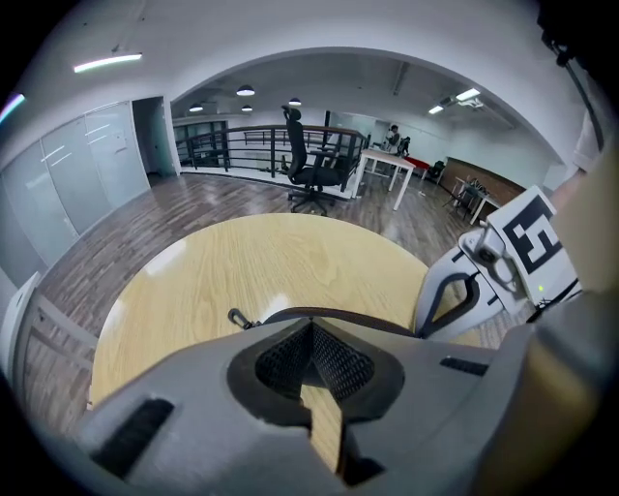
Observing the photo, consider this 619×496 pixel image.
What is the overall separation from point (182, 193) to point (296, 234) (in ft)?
10.454

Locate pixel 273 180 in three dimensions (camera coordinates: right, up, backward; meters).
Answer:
(-0.672, 1.198, -2.474)

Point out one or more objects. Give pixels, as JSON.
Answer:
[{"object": "office chair", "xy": [314, 164]}]

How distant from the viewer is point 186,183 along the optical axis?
8.304 ft

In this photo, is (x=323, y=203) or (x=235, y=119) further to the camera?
(x=235, y=119)

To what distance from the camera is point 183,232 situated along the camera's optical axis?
1.358m

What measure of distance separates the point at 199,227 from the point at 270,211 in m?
0.871

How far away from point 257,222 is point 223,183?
2.921 m

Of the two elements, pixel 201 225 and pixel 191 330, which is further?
pixel 201 225

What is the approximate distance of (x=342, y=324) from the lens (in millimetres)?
95

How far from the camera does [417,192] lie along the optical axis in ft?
10.486

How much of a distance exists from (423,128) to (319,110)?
3.479 meters

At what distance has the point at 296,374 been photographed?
78 millimetres

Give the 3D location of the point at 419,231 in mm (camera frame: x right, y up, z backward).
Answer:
(1567, 225, -1813)

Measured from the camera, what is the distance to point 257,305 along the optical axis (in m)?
0.168

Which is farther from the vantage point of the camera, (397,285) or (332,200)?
(332,200)

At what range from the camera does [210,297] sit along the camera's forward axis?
164 mm

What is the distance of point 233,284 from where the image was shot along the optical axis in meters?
0.185
